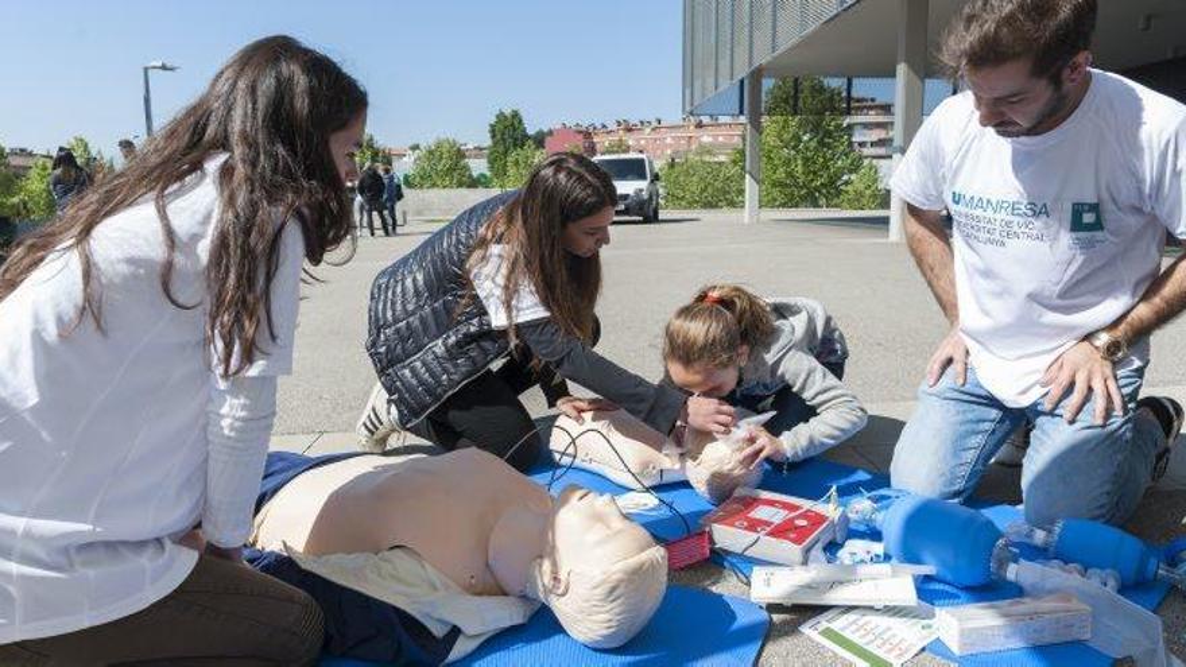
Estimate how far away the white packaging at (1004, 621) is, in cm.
207.6
